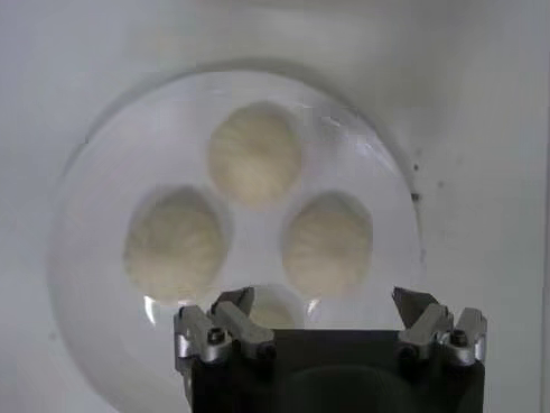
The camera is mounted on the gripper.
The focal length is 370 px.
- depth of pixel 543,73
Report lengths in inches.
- ~13.7 inches
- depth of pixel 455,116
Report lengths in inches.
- ~13.5 inches
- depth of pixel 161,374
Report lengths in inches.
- ~12.6 inches
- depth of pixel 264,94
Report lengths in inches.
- ~12.5 inches
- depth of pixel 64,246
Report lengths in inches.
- ~12.2 inches
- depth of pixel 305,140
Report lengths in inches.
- ~12.8 inches
